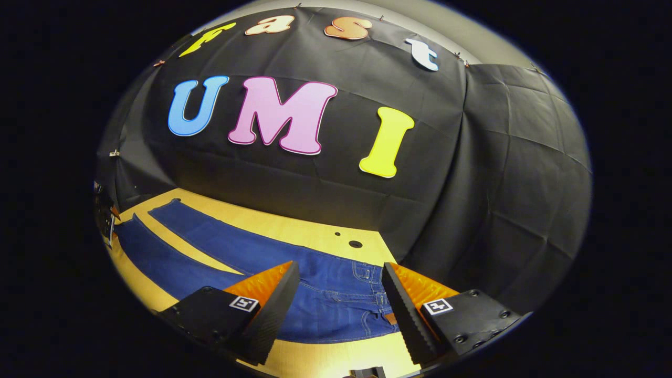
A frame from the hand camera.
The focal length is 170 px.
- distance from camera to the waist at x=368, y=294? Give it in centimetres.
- About 33.9 centimetres.
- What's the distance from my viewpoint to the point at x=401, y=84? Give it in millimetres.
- About 510 millimetres.
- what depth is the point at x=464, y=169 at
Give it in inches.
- About 24.6 inches.
